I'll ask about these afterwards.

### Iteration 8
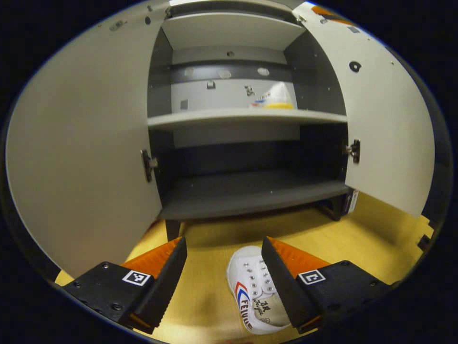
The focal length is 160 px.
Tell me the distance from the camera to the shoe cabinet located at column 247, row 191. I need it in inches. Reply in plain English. Roughly 13.6 inches.
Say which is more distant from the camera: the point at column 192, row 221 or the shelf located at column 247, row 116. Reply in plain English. Looks like the point at column 192, row 221.
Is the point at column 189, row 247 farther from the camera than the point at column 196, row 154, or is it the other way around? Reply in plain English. The point at column 196, row 154 is more distant.

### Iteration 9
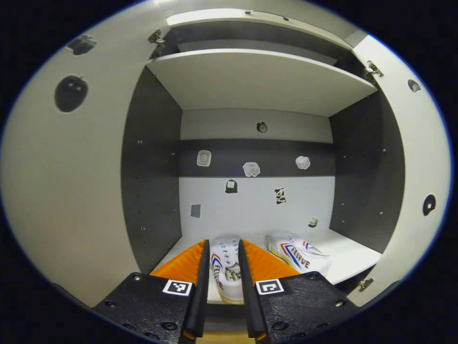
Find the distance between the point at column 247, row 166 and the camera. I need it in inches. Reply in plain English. 16.1 inches.

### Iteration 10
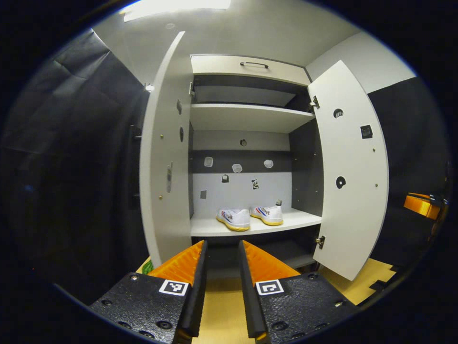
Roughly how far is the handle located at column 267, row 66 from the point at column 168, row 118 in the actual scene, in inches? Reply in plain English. About 19.7 inches, straight-line.
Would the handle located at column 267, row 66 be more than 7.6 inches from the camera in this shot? Yes
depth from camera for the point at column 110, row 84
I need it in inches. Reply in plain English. Estimated at 18.3 inches.
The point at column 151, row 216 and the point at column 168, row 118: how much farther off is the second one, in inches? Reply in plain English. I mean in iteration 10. About 2.7 inches.

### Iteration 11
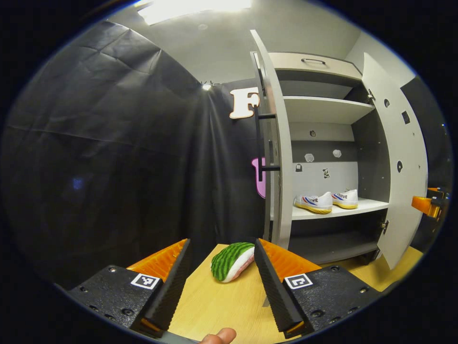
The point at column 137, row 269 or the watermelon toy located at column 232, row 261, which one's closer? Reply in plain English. The point at column 137, row 269 is in front.
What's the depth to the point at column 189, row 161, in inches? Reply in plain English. The point at column 189, row 161 sits about 31.5 inches away.
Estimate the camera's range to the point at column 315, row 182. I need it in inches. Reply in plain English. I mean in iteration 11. It's about 25.2 inches away.
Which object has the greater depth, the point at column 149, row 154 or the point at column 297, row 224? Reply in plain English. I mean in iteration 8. The point at column 297, row 224.

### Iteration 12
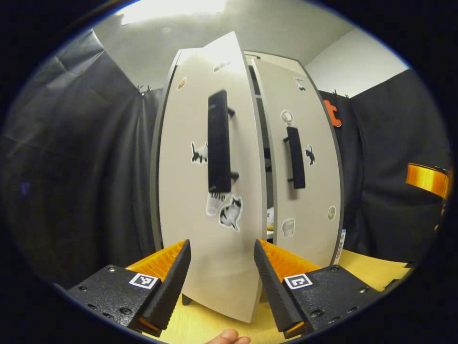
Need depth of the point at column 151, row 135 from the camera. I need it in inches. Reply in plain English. That's 35.3 inches.
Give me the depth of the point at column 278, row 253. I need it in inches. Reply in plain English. Somewhere near 4.3 inches.
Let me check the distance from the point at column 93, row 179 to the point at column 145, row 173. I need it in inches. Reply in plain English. Around 14.8 inches, point to point.
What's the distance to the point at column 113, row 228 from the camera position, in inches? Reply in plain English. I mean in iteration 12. I'd say 22.1 inches.
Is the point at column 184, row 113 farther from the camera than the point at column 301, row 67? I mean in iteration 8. No

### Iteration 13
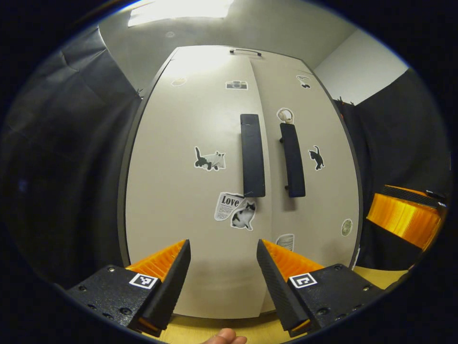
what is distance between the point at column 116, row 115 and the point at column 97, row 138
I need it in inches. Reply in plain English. It comes to 9.2 inches.
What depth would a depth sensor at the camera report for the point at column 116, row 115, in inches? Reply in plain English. I'd estimate 25.5 inches.
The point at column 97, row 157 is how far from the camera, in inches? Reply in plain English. Close to 20.7 inches.
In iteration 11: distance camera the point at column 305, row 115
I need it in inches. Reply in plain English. 22.7 inches.
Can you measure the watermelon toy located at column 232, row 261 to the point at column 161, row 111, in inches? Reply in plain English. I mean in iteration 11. 29.0 inches
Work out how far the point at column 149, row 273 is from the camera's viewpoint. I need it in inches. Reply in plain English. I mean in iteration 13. Around 2.7 inches.
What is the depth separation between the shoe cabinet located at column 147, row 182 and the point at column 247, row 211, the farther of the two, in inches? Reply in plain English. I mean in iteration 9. 6.9 inches farther.
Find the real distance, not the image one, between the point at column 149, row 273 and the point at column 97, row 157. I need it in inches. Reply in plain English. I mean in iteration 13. That's roughly 29.6 inches.
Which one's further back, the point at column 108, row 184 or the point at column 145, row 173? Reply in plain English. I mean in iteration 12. Farther: the point at column 145, row 173
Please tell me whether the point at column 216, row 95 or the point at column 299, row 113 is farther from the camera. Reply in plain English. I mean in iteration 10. I'd go with the point at column 216, row 95.
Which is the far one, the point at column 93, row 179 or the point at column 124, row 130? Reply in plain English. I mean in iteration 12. The point at column 124, row 130 is farther.
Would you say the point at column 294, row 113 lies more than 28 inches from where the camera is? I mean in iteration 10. No
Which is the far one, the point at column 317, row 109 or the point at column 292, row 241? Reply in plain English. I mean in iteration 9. It would be the point at column 317, row 109.
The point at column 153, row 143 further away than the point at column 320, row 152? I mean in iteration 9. No
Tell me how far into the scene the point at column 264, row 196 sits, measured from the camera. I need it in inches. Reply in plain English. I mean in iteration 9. It's about 16.0 inches away.
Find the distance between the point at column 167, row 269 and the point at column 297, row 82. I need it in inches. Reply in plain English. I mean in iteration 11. About 30.2 inches, straight-line.
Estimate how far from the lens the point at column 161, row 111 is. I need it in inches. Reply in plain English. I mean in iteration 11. 22.2 inches, roughly.
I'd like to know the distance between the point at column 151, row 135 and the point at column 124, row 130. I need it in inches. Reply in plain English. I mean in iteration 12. Roughly 7.7 inches.
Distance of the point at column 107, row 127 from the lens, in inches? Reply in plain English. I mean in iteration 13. 22.7 inches from the camera.
